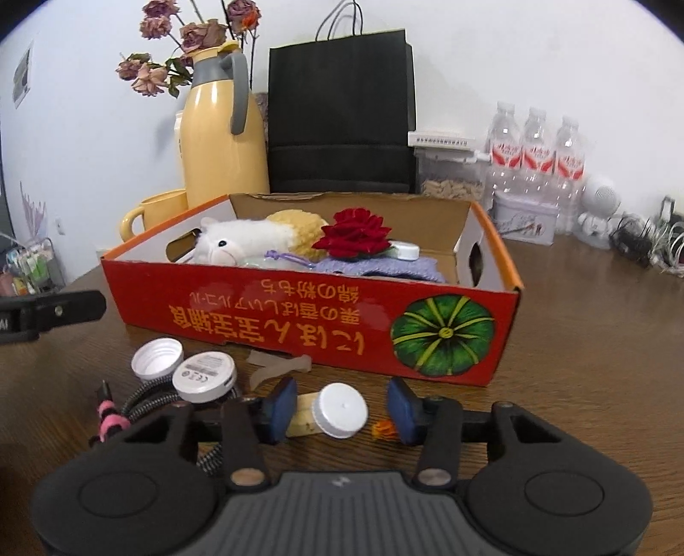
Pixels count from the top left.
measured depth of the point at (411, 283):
16 cm
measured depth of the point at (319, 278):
17 cm
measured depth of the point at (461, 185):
43 cm
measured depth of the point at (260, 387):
19 cm
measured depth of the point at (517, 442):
6 cm
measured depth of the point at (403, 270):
23 cm
